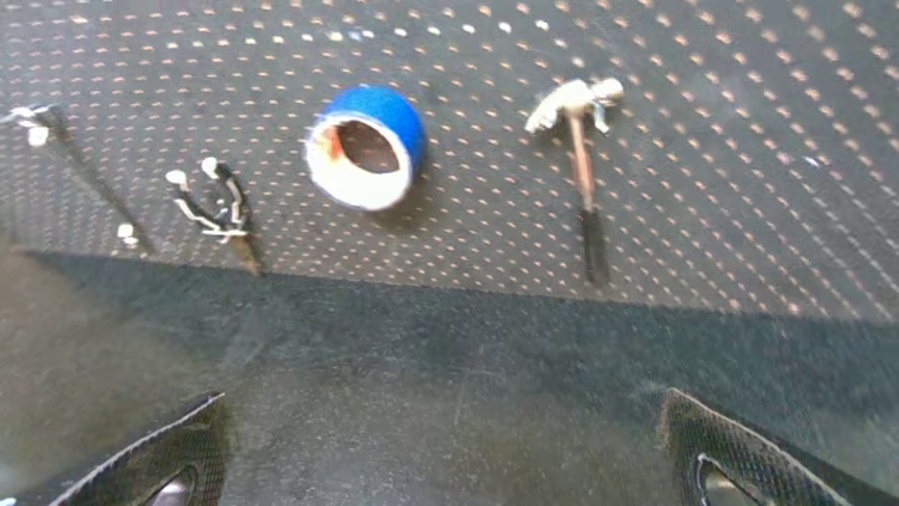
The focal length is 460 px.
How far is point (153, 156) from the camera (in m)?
0.488
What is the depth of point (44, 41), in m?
0.414
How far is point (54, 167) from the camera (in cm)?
53.8
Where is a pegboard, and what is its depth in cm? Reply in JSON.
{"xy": [747, 197], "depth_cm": 36.4}
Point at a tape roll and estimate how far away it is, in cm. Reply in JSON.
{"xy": [370, 106], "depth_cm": 34.6}
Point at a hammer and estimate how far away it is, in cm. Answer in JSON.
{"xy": [576, 99], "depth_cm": 33.8}
